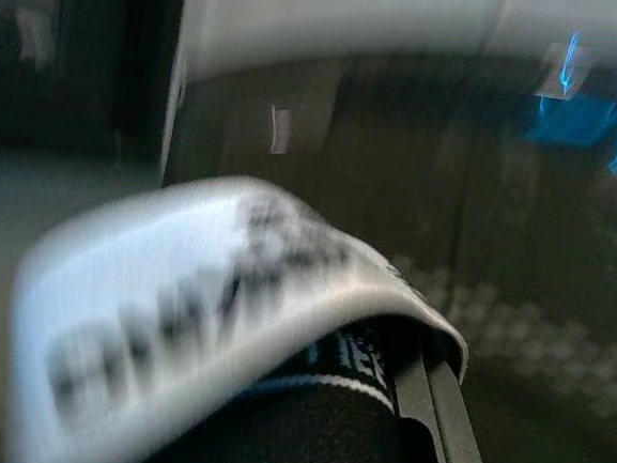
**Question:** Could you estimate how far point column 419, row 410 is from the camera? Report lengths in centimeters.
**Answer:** 6.8 cm

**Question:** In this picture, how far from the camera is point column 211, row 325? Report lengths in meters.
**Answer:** 0.061 m

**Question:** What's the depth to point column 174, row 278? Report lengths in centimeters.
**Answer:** 6.5 cm

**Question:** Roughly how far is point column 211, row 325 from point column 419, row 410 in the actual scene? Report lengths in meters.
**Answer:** 0.035 m

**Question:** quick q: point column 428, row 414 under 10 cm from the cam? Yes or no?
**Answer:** yes

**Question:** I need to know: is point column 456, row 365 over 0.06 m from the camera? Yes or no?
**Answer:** yes

